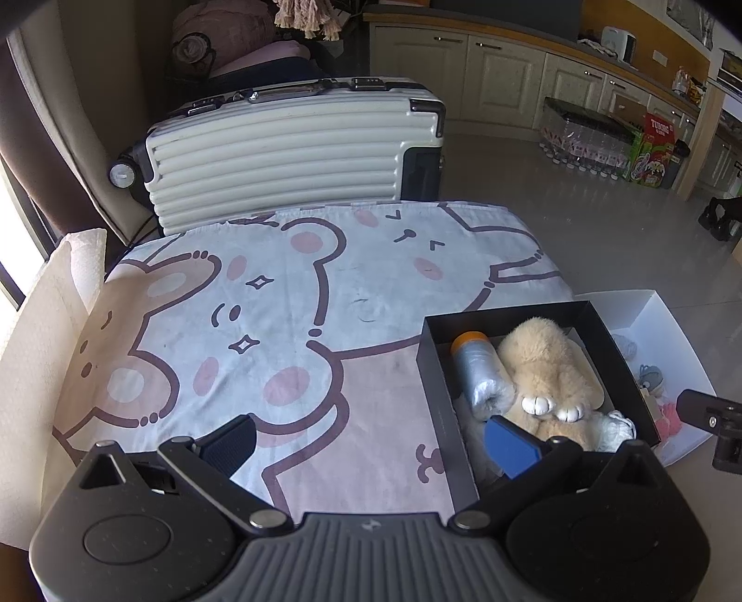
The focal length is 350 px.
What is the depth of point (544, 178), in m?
1.05
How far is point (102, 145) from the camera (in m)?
0.36
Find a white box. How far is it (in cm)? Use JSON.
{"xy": [640, 316], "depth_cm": 57.8}
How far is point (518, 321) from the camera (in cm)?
34.3
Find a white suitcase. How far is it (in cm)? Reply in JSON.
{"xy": [356, 139], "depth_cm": 45.7}
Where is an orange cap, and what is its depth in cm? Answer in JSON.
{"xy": [472, 335], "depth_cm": 33.3}
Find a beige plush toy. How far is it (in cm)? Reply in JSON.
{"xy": [552, 391], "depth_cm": 25.9}
